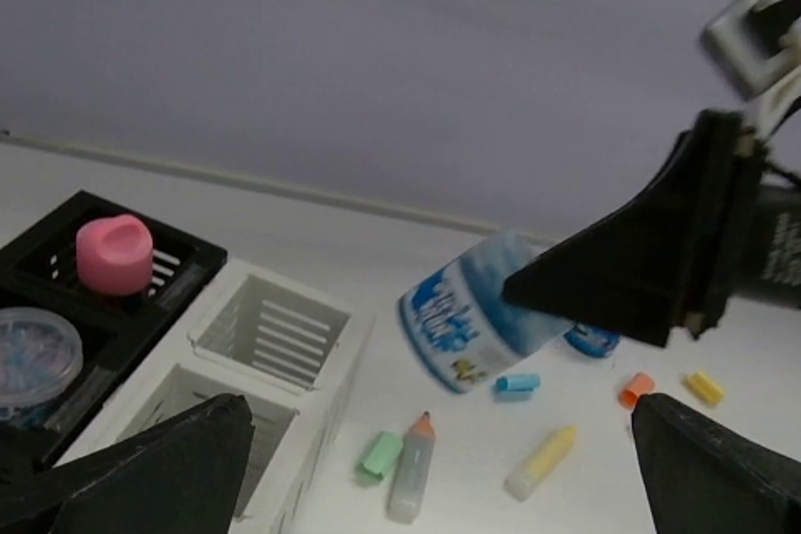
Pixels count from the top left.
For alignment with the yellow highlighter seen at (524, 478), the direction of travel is right.
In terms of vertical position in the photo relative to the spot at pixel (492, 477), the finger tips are further up.
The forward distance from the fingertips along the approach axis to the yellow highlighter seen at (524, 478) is 17 cm.
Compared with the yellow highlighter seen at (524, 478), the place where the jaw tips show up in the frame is higher.
